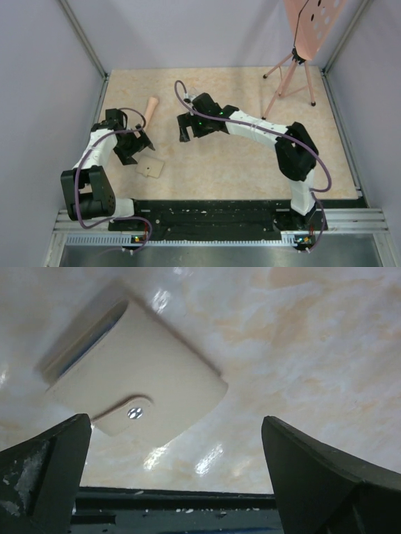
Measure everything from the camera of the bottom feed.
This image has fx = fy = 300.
What side-to-side motion aligns the claw with the closed card holder seen at x=141, y=374, in centimetres? No need to be exact.
Measured left/right from the fingertips, the closed card holder seen at x=141, y=374 sits 2 cm left.
In the direction the fingers point, how far is the closed card holder seen at x=141, y=374 ahead of the jaws, in centimetres? No need to be exact.
The closed card holder seen at x=141, y=374 lies ahead of the gripper tips, along the gripper axis, by 4 cm.
